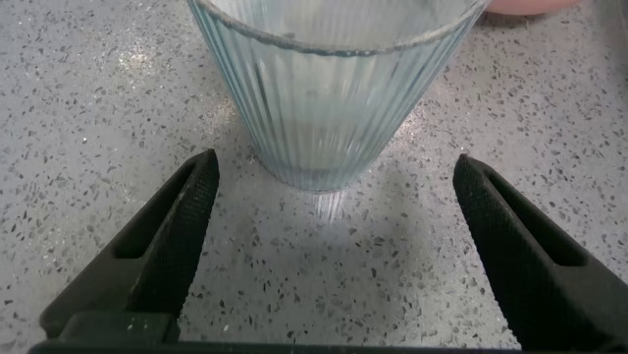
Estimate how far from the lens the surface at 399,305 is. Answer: Estimated at 14.6 centimetres.
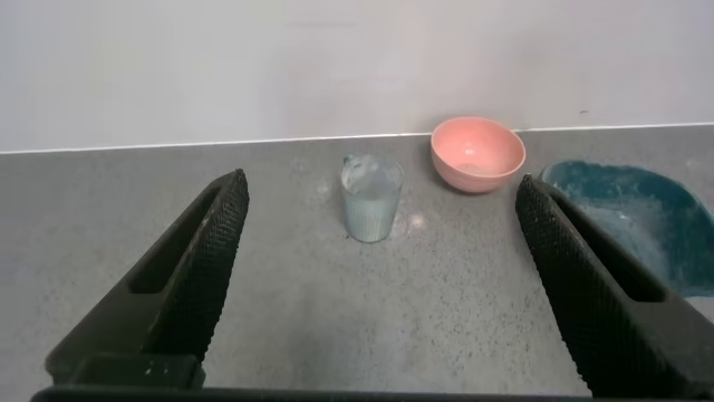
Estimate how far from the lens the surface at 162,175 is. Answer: Estimated at 63.6 centimetres.
